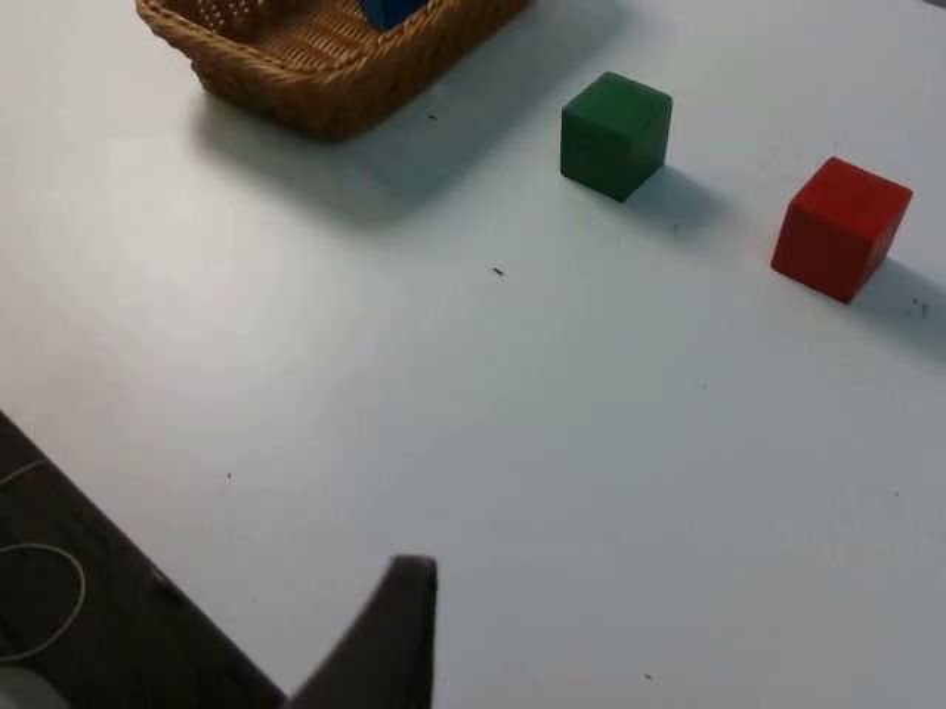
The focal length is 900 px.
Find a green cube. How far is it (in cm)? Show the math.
Pixel: (615, 135)
Opposite edges: (590, 188), (636, 81)
Apparent size = sqrt((636 - 590)^2 + (188 - 81)^2) = 116 px
Actual size: about 7.0 cm
Distance = focal length * actual size / apparent size = 900 * 7.0 / 116 = 54.3 cm
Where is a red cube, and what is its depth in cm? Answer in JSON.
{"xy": [838, 228], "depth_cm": 48.2}
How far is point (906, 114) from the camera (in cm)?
61.4
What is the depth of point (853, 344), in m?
0.49
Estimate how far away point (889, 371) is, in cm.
48.3
